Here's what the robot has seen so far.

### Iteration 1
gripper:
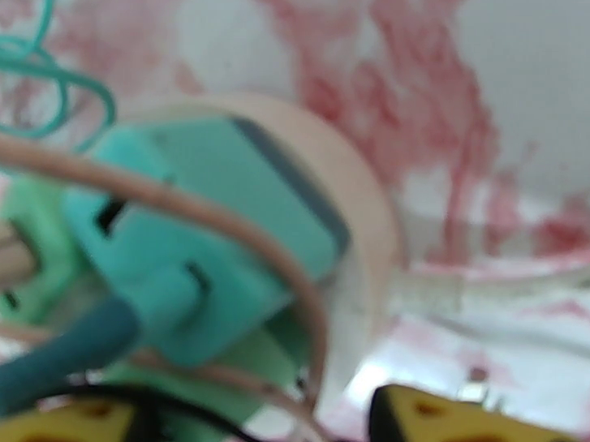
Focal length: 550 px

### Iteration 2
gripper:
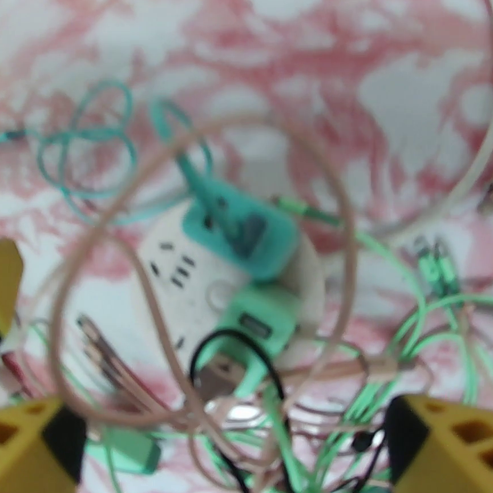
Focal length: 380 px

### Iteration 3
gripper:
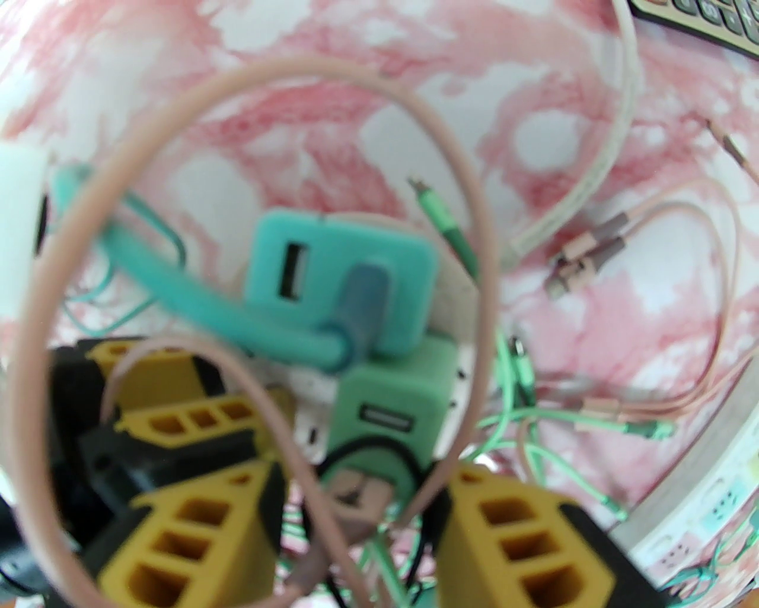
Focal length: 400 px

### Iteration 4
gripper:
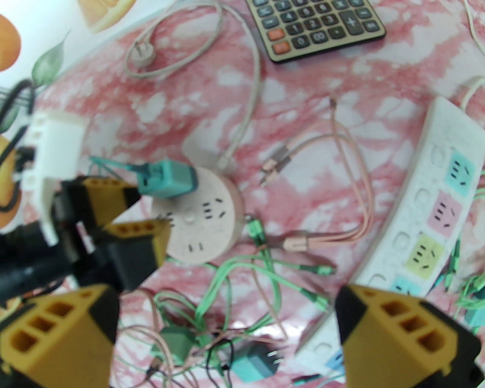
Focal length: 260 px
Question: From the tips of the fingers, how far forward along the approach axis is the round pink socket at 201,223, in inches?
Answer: I'd say 5.7 inches.

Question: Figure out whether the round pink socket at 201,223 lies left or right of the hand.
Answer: Hmm, left.

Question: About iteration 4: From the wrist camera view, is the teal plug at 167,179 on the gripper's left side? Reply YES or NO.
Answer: YES.

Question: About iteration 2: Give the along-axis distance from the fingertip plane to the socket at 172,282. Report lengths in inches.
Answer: 4.0 inches from the fingertips.

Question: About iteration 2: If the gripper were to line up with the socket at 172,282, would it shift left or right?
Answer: The answer is left.

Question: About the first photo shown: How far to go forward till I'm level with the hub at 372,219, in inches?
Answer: Close to 2.0 inches.

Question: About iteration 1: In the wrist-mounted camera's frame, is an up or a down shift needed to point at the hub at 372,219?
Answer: Go up.

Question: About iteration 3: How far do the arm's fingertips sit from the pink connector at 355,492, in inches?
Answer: About 0.7 inches.

